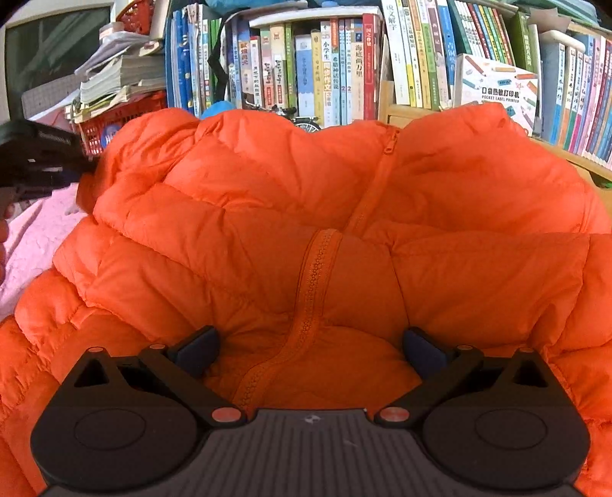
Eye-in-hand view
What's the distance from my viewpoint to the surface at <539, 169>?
13.3 cm.

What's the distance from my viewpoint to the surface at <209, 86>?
37.8 cm.

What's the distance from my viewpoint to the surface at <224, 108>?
37.0 cm.

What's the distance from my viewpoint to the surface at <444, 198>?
16.8 cm.

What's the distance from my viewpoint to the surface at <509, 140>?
14.3 cm.

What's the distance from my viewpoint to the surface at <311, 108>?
40.2 cm.

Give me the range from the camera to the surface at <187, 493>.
3.1 cm.

